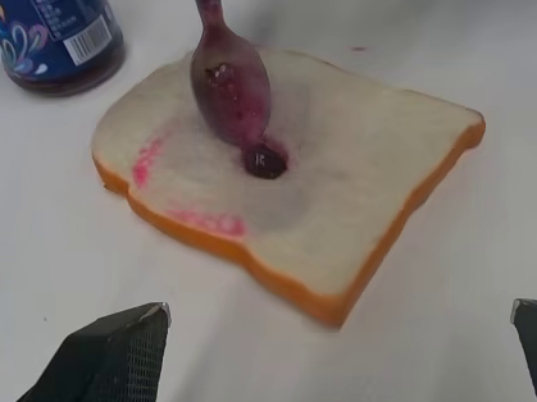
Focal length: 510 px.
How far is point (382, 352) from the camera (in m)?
0.154
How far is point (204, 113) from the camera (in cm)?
18.2
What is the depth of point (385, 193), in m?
0.175
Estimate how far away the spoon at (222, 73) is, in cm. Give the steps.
Physical size ≈ 2.5 cm
Edges: (191, 81), (262, 63)
Apparent size = √((262 - 191)² + (81 - 63)²) = 73 px
Depth = focal length · physical size / apparent size = 510 · 2.5 / 73 = 17.5 cm
